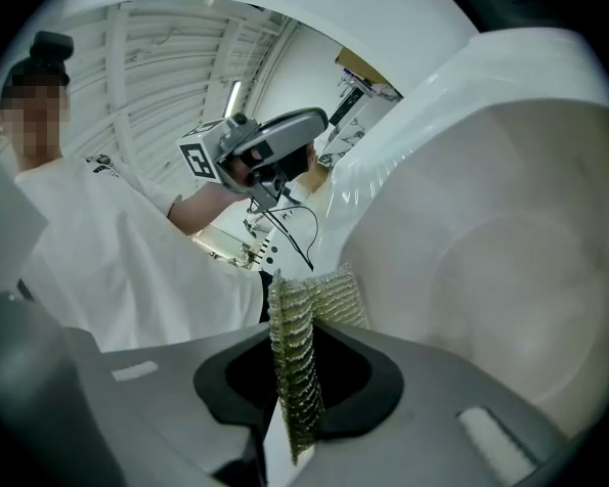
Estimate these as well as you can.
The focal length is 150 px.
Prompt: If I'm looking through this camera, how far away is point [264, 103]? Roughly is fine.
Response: Around 274 centimetres

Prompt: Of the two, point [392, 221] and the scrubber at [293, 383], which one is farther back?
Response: Point [392, 221]

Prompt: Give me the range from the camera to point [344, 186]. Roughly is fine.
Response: Around 30 centimetres

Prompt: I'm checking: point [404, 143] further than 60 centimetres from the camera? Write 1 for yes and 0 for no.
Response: 0

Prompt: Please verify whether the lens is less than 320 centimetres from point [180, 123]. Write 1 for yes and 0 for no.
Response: 1

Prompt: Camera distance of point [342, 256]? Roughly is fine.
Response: Around 17 centimetres

